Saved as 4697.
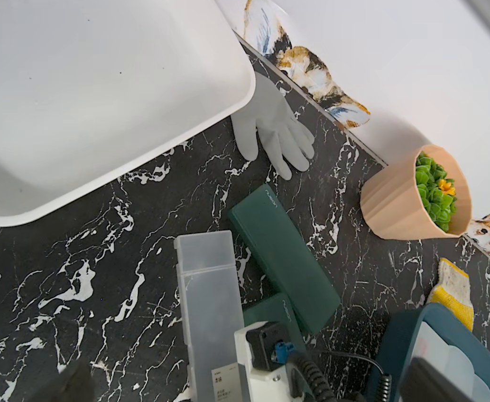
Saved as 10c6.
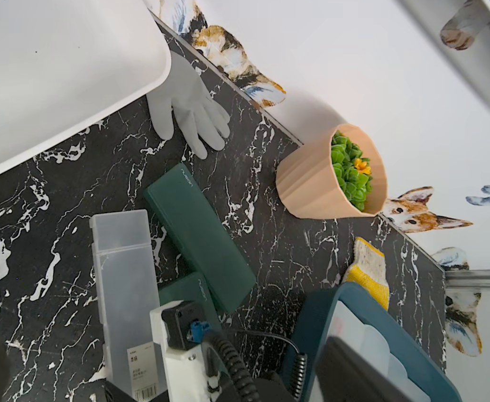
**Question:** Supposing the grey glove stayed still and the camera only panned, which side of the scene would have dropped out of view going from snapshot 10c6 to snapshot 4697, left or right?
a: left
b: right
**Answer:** b

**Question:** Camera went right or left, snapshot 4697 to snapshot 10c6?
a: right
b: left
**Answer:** a

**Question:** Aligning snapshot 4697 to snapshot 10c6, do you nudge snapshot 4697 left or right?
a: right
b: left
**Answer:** b

